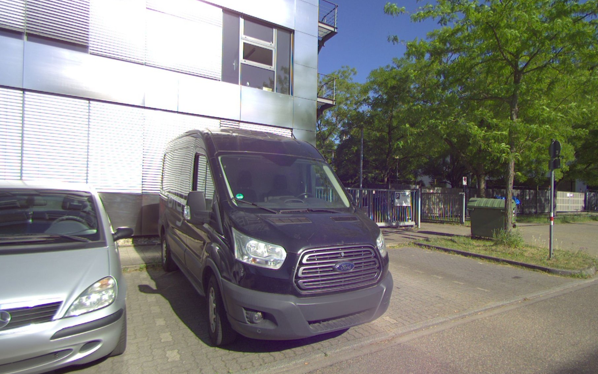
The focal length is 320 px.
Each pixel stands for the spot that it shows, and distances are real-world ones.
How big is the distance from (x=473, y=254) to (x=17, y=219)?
29.9 feet

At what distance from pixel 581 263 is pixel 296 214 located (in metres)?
7.16

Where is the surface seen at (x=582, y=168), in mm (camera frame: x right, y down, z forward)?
(19409, -1188, 21969)

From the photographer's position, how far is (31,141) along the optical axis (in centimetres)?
769

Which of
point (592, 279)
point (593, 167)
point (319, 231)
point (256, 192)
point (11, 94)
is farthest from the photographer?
point (593, 167)

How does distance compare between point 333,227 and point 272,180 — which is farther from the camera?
point 272,180

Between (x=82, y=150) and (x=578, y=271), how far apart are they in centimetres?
1161

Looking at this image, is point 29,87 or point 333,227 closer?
point 333,227

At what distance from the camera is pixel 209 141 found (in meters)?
4.05

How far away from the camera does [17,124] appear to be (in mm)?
7577

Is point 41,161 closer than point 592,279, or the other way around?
point 592,279

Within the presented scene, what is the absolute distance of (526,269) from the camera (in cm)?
704

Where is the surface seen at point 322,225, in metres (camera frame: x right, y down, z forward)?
(0.23, 0.37, 3.26)

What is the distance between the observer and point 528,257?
7.65m

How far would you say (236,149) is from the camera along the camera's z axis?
4.03 meters

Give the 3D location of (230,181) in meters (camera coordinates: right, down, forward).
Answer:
(-1.01, -0.08, 4.83)

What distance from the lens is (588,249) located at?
31.1 ft

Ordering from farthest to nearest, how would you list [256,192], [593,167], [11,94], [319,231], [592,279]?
1. [593,167]
2. [11,94]
3. [592,279]
4. [256,192]
5. [319,231]

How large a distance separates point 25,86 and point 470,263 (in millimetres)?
10961

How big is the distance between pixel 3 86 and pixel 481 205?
13411mm

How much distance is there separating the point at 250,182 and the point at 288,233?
2.24 metres

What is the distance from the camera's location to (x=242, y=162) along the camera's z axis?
16.3 feet

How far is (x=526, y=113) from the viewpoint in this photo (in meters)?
9.82
